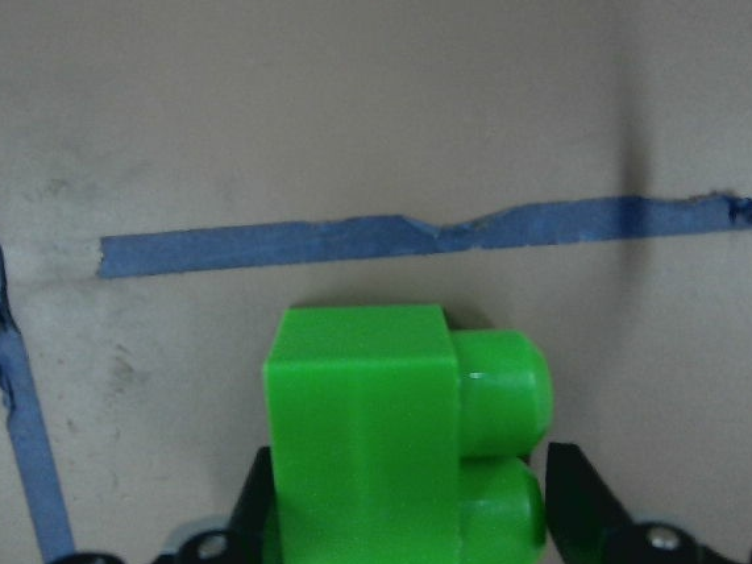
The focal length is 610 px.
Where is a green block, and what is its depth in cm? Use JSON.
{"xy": [385, 398], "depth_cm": 11.8}
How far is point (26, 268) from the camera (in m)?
0.15
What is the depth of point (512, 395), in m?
0.13
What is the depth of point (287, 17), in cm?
13.1
